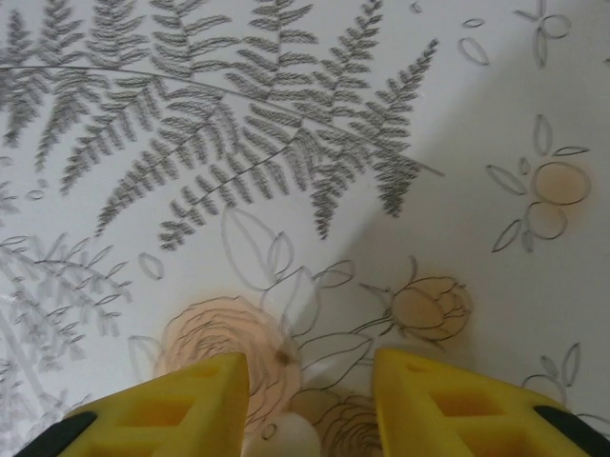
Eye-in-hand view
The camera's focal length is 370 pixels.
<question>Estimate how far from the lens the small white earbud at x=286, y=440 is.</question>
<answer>About 9 centimeters.</answer>
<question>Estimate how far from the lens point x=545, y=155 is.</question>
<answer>About 9 centimeters.</answer>
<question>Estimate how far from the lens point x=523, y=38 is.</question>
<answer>About 10 centimeters.</answer>
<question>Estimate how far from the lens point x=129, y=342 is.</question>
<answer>About 11 centimeters.</answer>
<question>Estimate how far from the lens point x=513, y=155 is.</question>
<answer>About 9 centimeters.</answer>
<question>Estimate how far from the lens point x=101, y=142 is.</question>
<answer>About 11 centimeters.</answer>
